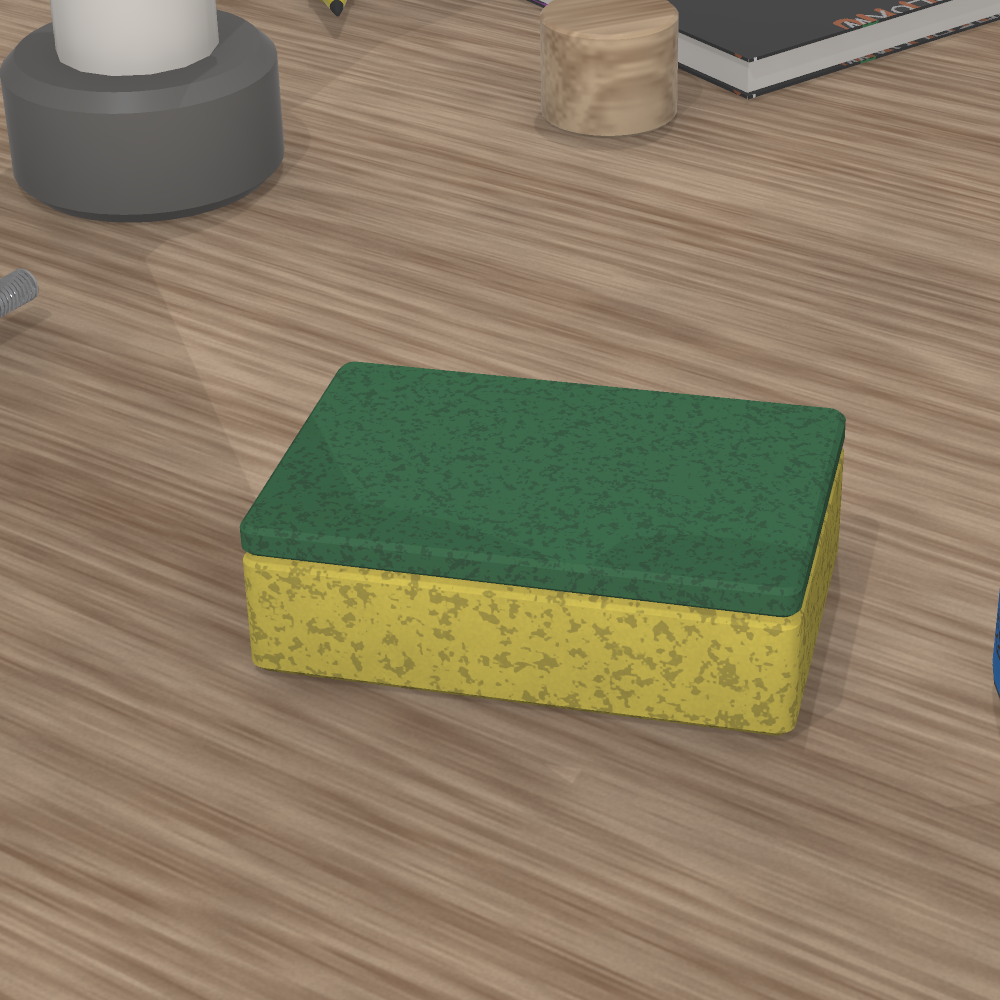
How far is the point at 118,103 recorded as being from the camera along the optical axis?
59.6cm

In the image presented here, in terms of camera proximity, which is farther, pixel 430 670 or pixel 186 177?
pixel 186 177

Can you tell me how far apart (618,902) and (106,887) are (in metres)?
0.083

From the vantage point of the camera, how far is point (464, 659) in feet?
1.413

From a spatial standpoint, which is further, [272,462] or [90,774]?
[272,462]

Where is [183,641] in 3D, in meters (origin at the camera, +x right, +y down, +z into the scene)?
(-0.059, 0.026, 0.454)

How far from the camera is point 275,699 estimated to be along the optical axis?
43.8cm

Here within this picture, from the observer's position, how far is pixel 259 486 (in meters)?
0.502

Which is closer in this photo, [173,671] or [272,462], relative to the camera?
[173,671]

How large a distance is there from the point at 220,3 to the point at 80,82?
158mm

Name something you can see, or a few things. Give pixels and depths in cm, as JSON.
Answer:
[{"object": "cylinder", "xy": [609, 66], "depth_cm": 64.2}]

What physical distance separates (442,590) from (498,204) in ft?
0.706

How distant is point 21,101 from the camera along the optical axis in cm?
60.6

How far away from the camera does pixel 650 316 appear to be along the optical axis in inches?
22.19

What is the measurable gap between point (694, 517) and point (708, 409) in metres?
0.039

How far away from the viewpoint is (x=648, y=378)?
0.538m

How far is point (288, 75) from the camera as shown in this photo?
69.8 centimetres

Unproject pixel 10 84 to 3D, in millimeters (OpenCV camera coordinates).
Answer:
(-123, -104, 611)
